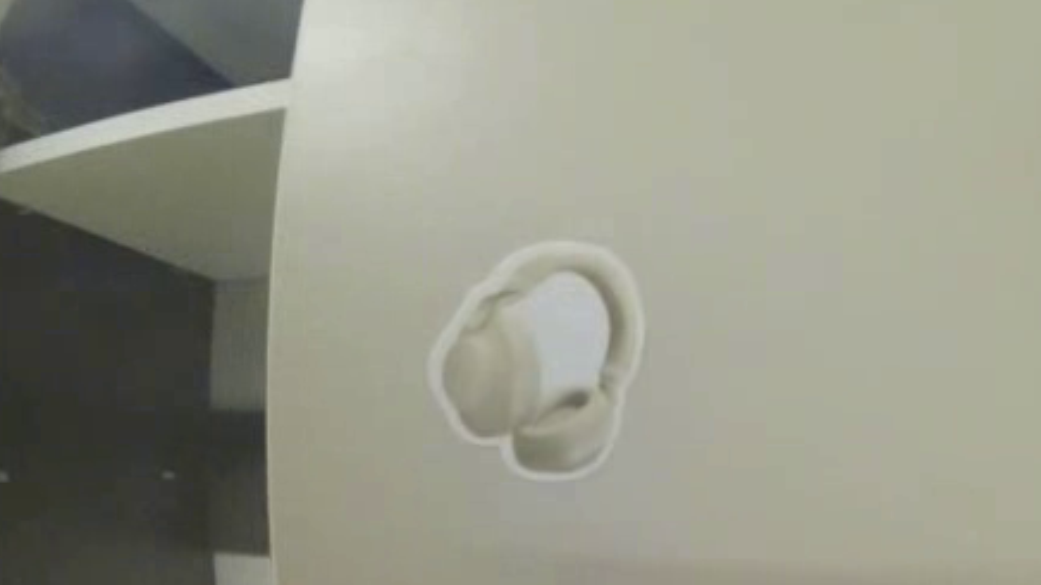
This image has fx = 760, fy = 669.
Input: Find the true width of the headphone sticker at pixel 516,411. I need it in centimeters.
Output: About 4.6 cm across.
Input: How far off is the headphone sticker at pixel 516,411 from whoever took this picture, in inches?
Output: It's roughly 7.0 in from the lens.
